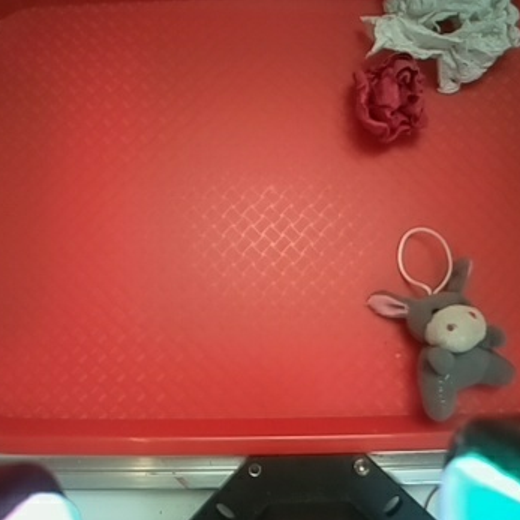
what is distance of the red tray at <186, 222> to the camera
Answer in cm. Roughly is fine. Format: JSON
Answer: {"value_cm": 29}
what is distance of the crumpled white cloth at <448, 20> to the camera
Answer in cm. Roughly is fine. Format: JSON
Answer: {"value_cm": 29}
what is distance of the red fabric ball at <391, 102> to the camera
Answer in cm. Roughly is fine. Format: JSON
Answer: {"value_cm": 26}
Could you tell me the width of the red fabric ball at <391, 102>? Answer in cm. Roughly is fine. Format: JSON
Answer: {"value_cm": 4}
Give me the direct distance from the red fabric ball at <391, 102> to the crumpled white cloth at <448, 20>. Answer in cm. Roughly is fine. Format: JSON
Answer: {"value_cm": 8}
